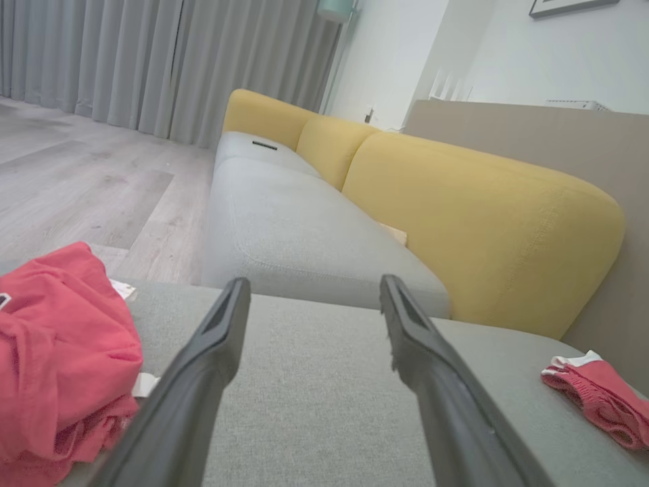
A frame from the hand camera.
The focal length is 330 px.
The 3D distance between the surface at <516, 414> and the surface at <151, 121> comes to 3.792 m.
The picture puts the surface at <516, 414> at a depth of 0.350 m.
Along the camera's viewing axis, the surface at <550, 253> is 0.732 m out.
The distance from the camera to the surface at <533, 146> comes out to 1.128 m.
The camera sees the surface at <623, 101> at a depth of 1.137 m.
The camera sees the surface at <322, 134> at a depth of 2.232 m.
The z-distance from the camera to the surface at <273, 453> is 0.224 m.
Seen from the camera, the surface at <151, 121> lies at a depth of 3.281 m.
